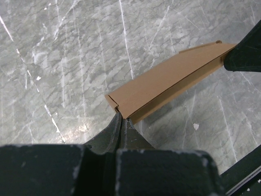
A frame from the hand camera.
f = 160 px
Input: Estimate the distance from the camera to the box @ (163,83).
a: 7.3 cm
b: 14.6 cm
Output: b: 14.6 cm
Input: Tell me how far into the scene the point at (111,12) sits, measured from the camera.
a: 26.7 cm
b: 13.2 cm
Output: a: 26.7 cm
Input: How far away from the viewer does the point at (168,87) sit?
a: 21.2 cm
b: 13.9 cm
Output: b: 13.9 cm
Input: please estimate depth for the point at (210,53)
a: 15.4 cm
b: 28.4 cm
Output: a: 15.4 cm
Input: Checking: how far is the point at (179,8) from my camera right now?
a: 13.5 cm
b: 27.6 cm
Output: b: 27.6 cm
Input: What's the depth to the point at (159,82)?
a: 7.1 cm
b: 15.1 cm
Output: b: 15.1 cm
